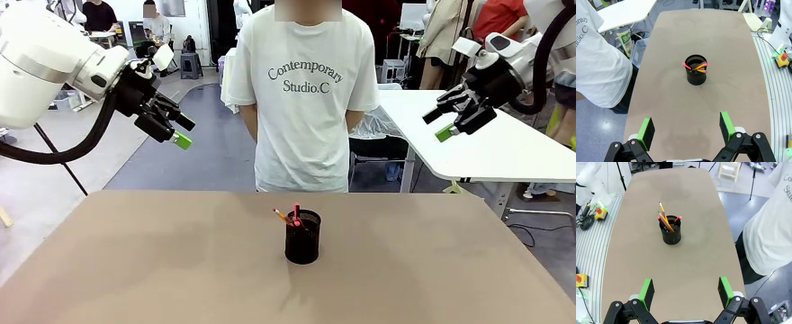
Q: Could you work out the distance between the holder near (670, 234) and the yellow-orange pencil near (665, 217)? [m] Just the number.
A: 0.070
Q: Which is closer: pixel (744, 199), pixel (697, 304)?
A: pixel (697, 304)
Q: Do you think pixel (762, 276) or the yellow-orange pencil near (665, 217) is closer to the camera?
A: yellow-orange pencil near (665, 217)
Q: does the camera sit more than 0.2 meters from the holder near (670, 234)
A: Yes
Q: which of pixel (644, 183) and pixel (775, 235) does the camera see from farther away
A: pixel (644, 183)
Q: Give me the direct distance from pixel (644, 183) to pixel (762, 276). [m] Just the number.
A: 0.987
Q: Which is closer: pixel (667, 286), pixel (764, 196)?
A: pixel (667, 286)
